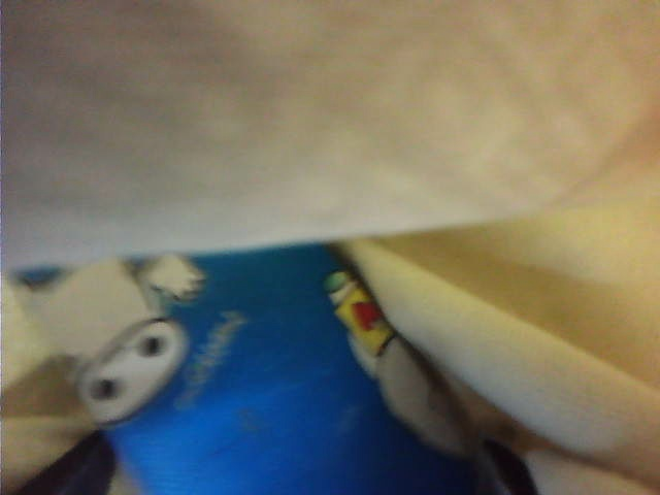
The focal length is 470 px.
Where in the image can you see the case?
(267,391)

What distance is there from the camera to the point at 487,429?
9.8 centimetres

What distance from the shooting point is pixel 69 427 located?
0.092 m

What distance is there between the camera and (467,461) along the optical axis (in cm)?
9.9

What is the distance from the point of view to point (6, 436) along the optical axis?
3.56 inches

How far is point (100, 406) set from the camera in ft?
0.289

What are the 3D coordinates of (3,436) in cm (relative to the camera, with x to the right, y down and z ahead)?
(-6.4, 3.7, 9.0)

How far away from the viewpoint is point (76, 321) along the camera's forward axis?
9.2cm

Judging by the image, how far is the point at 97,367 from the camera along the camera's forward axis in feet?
0.294

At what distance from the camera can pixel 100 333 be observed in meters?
0.091
